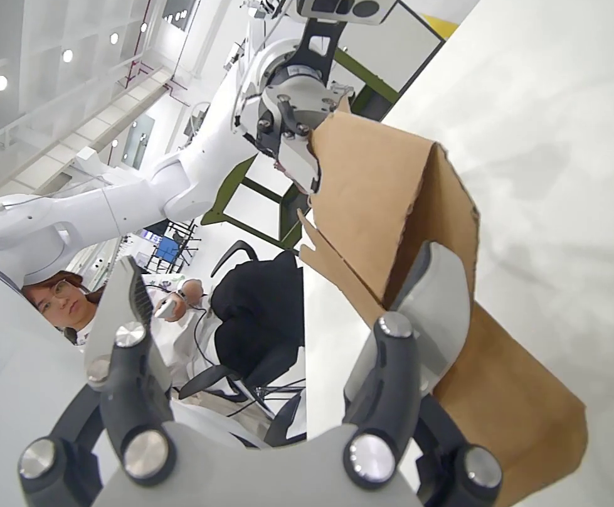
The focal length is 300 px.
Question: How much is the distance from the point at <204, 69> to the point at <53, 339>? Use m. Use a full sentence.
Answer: Taking depth into account, the point at <204, 69> and the point at <53, 339> are 6.311 metres apart.

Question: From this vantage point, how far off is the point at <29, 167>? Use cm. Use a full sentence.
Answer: Looking through the camera, the point at <29, 167> is about 419.0 centimetres away.

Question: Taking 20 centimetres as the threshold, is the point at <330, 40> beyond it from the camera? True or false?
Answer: true

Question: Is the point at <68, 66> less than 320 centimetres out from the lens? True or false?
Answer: false

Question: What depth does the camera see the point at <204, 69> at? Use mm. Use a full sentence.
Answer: The camera is separated from the point at <204, 69> by 5290 millimetres.

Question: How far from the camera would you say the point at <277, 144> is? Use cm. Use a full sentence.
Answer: Seen from the camera, the point at <277, 144> lies at a depth of 23.7 centimetres.

